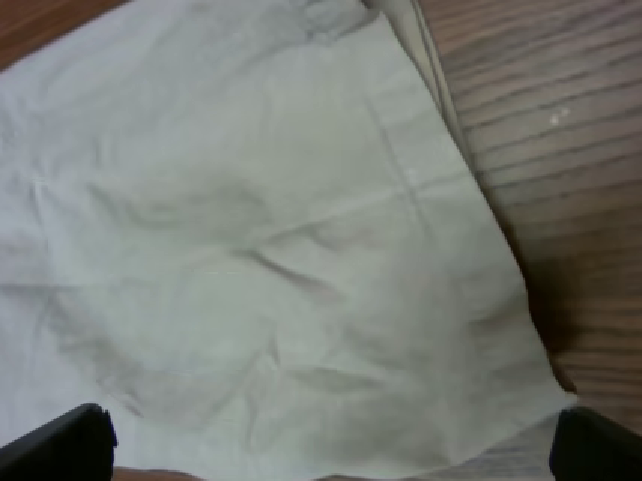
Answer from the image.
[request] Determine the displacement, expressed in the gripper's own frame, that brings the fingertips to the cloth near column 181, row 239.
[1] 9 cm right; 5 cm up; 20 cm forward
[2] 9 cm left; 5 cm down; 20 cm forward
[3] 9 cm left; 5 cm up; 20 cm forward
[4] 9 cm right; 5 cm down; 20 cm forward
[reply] 2
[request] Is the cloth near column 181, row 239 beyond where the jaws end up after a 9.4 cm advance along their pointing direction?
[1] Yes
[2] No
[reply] 1
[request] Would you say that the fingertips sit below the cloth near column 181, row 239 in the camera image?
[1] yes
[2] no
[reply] 1
